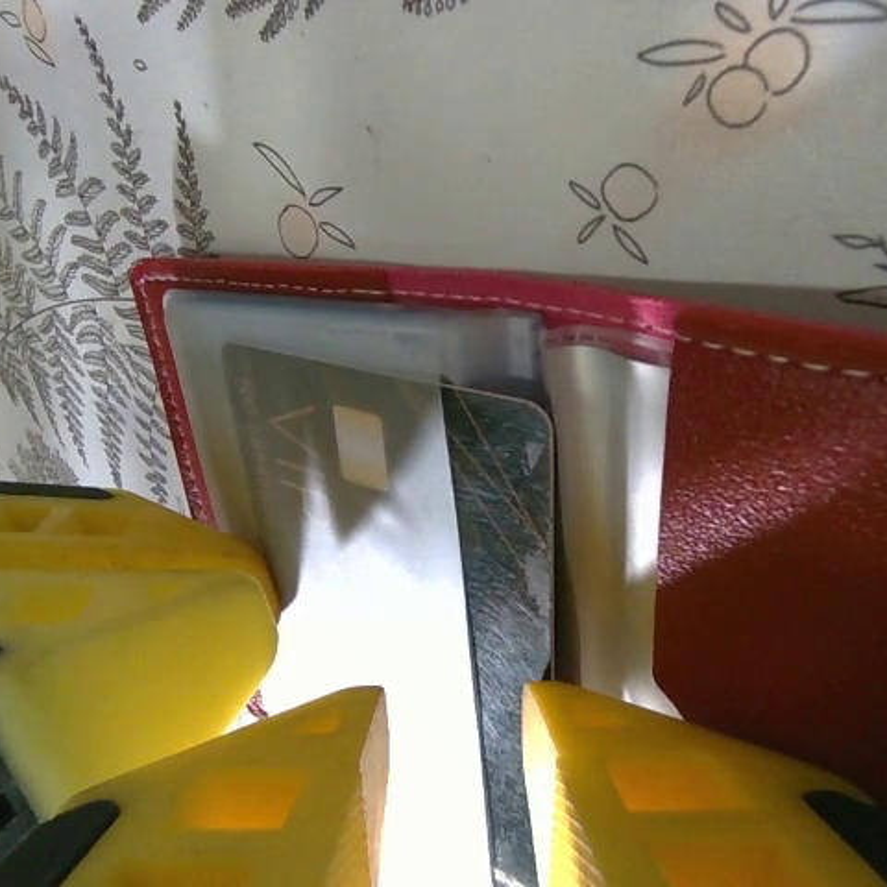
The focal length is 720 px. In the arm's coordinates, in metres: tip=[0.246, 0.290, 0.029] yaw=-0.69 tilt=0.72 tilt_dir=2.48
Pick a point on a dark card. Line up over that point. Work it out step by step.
Dark card: pixel (501, 538)
Where the gripper would land: (484, 693)
Gap right in the image ≈ 0.001 m
Gap up in the image ≈ 0.025 m
Image right, in the arm's axes = (cos(yaw), sin(yaw)) = (cos(-0.69), sin(-0.69)) = (0.771, -0.637)
Image up, in the arm's axes = (-sin(yaw), cos(yaw)) = (0.637, 0.771)
Move = gap right × image right + gap up × image up = 0.001 × (0.771, -0.637) + 0.025 × (0.637, 0.771) = (0.017, 0.019) m
Goal = tip + move = (0.246, 0.290) + (0.017, 0.019) = (0.263, 0.309) m
Distance to move = √(0.017² + 0.019²) = 0.025 m
Lined up to begin with (within 0.02 m)? 0.025 ≥ 0.02, so no
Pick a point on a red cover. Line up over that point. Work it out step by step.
Red cover: pixel (834, 553)
Where the gripper would land: (484, 693)
Gap right in the image ≈ 0.035 m
Gap up in the image ≈ 0.036 m
Image right, in the arm's axes = (cos(yaw), sin(yaw)) = (cos(-0.69), sin(-0.69)) = (0.771, -0.637)
Image up, in the arm's axes = (-sin(yaw), cos(yaw)) = (0.637, 0.771)
Move = gap right × image right + gap up × image up = 0.035 × (0.771, -0.637) + 0.036 × (0.637, 0.771) = (0.050, 0.005) m
Goal = tip + move = (0.246, 0.290) + (0.050, 0.005) = (0.296, 0.295) m
Distance to move = √(0.050² + 0.005²) = 0.050 m
Lined up to begin with (within 0.02 m)? 0.050 ≥ 0.02, so no
